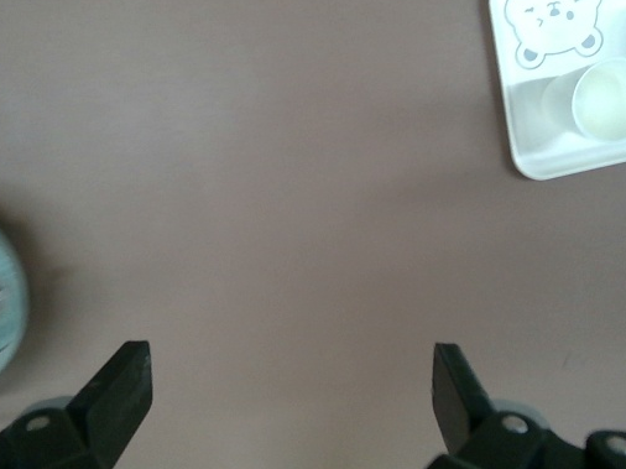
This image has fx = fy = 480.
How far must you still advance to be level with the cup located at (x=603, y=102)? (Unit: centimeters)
Around 29.3 cm to go.
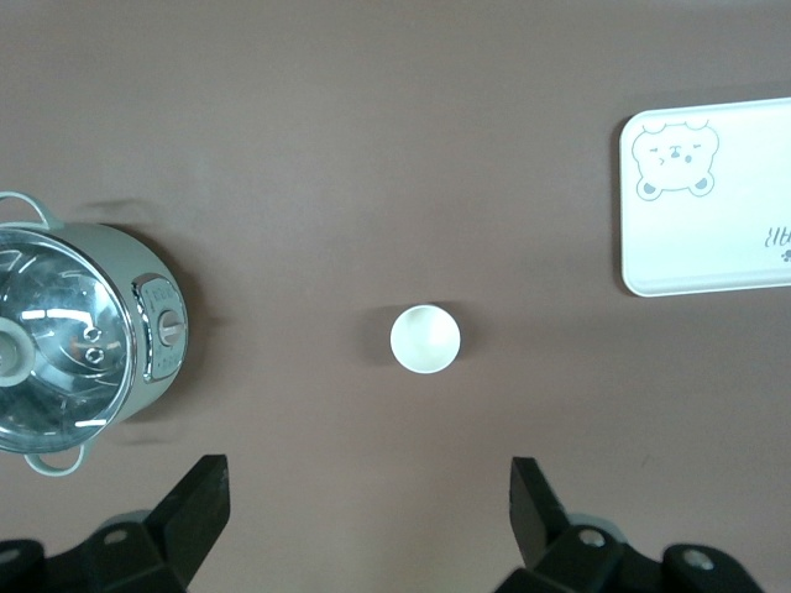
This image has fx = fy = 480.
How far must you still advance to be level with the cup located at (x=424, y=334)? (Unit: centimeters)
Around 36.9 cm to go.
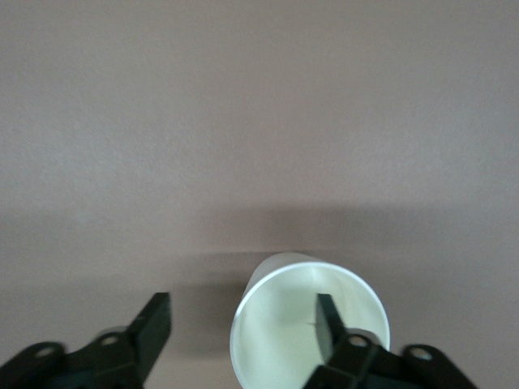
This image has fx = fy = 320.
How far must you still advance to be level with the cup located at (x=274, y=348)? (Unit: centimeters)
Around 3.4 cm to go.
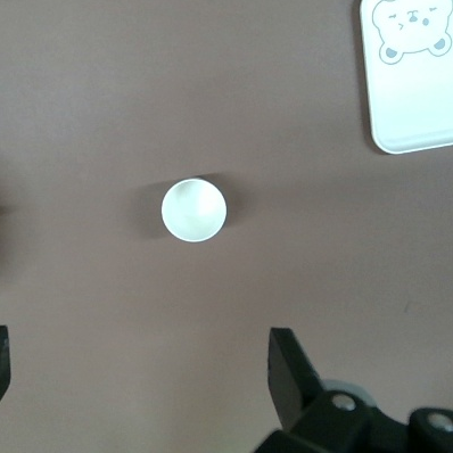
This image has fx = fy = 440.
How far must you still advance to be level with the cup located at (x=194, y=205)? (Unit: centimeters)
Around 36.6 cm to go.
